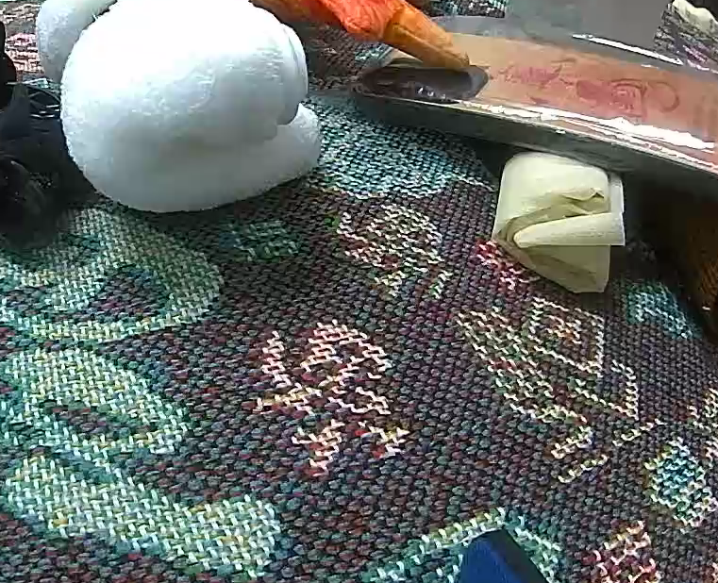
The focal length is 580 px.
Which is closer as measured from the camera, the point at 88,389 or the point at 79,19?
the point at 88,389

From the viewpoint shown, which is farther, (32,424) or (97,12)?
(97,12)

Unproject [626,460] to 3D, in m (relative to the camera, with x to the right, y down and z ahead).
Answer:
(0.072, 0.040, 0.137)

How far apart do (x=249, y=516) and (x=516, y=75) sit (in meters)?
0.180

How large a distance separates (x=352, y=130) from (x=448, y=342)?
0.331ft

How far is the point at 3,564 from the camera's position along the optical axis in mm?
87

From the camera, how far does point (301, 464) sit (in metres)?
0.118

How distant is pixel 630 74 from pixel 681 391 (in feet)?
0.387

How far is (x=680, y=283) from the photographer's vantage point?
7.67 inches

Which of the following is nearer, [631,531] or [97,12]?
[631,531]

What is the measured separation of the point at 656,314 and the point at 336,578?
0.139 meters

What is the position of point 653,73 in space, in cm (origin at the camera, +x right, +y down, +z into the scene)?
(12.0, -8.7, 19.8)

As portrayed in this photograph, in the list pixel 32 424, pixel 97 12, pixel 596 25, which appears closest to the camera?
pixel 32 424

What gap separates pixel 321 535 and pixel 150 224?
0.102 m

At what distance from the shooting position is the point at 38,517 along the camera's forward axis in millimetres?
96

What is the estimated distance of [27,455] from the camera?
10.4 cm

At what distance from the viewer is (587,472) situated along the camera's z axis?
5.20 inches

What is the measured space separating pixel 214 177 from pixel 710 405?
0.160 metres

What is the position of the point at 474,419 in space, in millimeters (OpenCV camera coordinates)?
(28, 30, 136)

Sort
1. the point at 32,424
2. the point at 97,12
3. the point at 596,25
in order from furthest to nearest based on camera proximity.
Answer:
the point at 596,25
the point at 97,12
the point at 32,424

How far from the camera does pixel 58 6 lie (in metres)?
0.164

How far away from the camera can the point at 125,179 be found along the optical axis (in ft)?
0.416

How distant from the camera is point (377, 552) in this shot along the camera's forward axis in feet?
0.356
